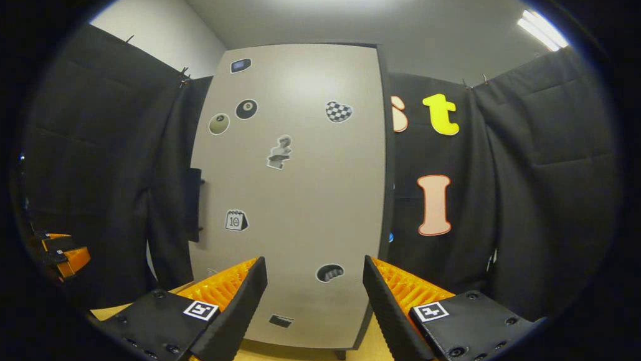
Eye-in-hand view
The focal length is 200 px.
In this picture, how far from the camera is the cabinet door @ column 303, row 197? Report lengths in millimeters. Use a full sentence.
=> The camera sees the cabinet door @ column 303, row 197 at a depth of 327 millimeters.
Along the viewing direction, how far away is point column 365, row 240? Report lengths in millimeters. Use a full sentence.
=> Point column 365, row 240 appears at a camera distance of 310 millimeters.
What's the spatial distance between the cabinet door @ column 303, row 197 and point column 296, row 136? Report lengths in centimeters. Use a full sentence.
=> Measured point to point, the cabinet door @ column 303, row 197 and point column 296, row 136 are 12.2 centimeters apart.
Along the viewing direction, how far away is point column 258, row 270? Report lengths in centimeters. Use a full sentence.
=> From the lens, point column 258, row 270 is about 12.6 centimeters away.
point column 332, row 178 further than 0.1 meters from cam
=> Yes
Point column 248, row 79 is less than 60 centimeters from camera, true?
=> Yes
